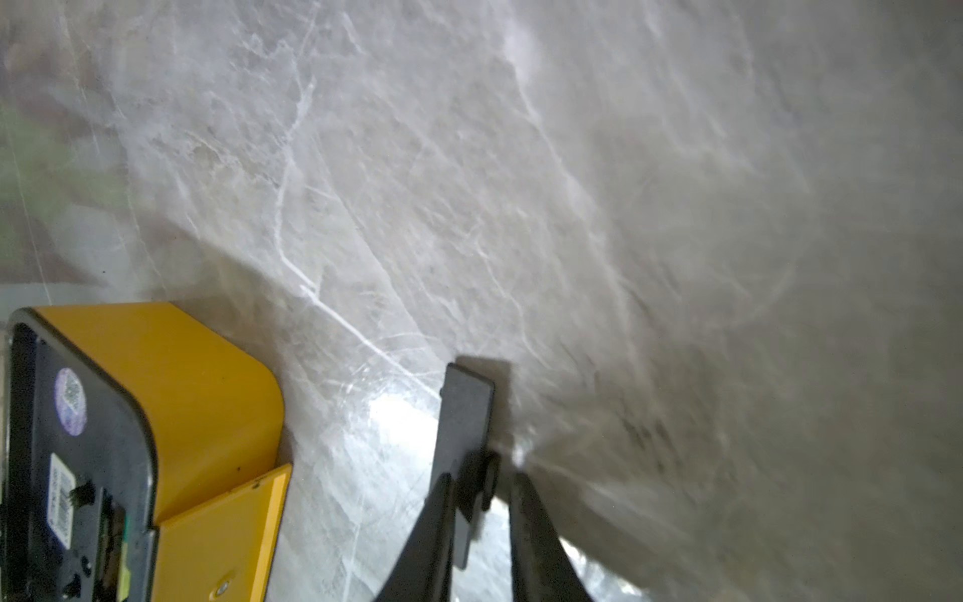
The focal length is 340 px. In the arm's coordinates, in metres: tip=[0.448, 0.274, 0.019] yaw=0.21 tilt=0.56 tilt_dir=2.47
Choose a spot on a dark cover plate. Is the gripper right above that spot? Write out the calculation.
Dark cover plate: pixel (465, 412)
Where the gripper would land: (482, 491)
Gap right in the picture ≈ -0.006 m
Gap up in the picture ≈ 0.021 m
Picture right, in the arm's axes = (cos(yaw), sin(yaw)) = (cos(0.21), sin(0.21)) = (0.978, 0.208)
Picture up, in the arm's axes = (-sin(yaw), cos(yaw)) = (-0.208, 0.978)
Move = gap right × picture right + gap up × picture up = -0.006 × (0.978, 0.208) + 0.021 × (-0.208, 0.978) = (-0.010, 0.019) m
New position = tip + move = (0.448, 0.274) + (-0.010, 0.019) = (0.438, 0.293) m
Distance to move = √((-0.010)² + 0.019²) = 0.021 m
Lined up (within 0.02 m)? 0.021 ≥ 0.02, so no
